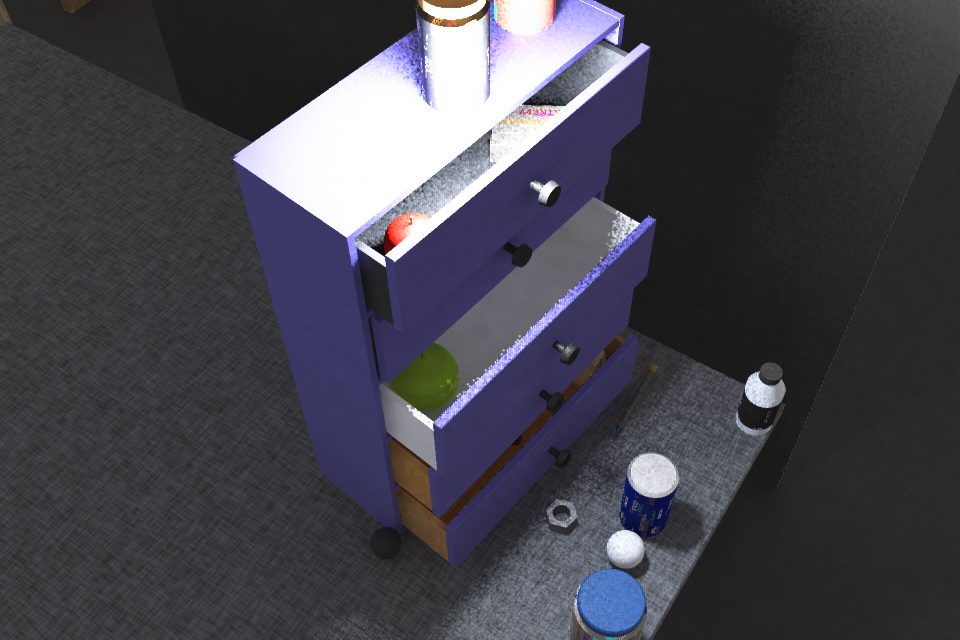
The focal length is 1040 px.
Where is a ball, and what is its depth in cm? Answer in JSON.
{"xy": [625, 549], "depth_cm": 135.0}
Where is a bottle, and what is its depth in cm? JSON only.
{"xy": [761, 400], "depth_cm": 143.8}
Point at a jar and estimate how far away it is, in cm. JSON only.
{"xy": [608, 607], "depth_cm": 121.8}
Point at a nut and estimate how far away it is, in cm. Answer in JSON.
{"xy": [564, 508], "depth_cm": 142.7}
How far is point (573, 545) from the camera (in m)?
1.406
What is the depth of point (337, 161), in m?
0.994
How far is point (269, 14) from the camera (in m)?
2.220
